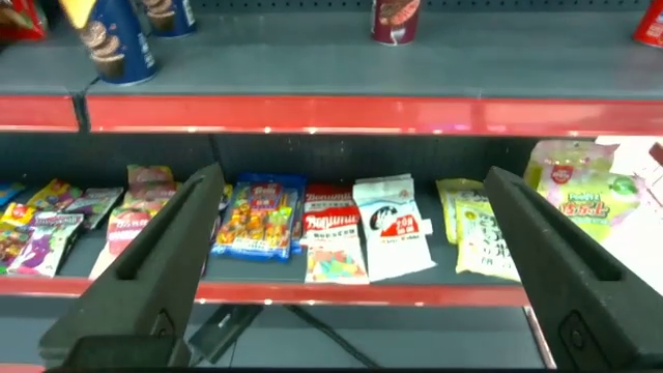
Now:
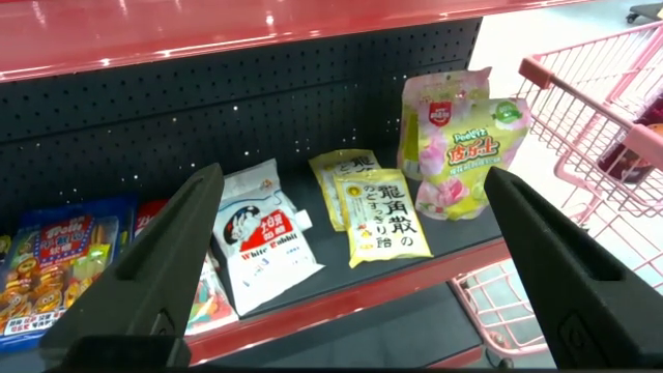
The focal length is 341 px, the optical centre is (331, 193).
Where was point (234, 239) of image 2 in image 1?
[377, 227]
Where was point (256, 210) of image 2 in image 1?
[394, 211]
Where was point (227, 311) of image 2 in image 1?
[363, 275]
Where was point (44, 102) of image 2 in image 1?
hidden
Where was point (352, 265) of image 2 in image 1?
[458, 271]
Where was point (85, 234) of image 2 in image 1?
[277, 197]
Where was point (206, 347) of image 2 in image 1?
[345, 296]
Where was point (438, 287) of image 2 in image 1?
[519, 317]
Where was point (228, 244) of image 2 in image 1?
[372, 229]
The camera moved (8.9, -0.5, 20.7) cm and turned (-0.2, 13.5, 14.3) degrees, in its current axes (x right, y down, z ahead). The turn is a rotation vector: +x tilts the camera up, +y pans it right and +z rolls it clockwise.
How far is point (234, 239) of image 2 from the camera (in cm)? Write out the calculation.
In image 1: (377, 227)
Lens distortion: small
Corrected for the turn = (377, 227) rotated by (0.2, -13.5, -14.3) degrees = (304, 223)
Parallax in x = 304 - 234 = 70 px
Pixels from centre = 304 - 331 = -27 px
Depth = (focal length · move right - pixels from centre · move ahead) / parallax = (341 · 8.9 - (-27) · 20.7) / 70 = (3034.9 - (-558.9)) / 70 = 3593.8 / 70 = 51.3 cm
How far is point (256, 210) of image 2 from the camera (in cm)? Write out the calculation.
In image 1: (394, 211)
Lens distortion: small
Corrected for the turn = (394, 211) rotated by (0.2, -13.5, -14.3) degrees = (316, 204)
Parallax in x = 316 - 256 = 60 px
Pixels from centre = 316 - 331 = -15 px
Depth = (focal length · move right - pixels from centre · move ahead) / parallax = (341 · 8.9 - (-15) · 20.7) / 60 = (3034.9 - (-310.5)) / 60 = 3345.4 / 60 = 55.8 cm
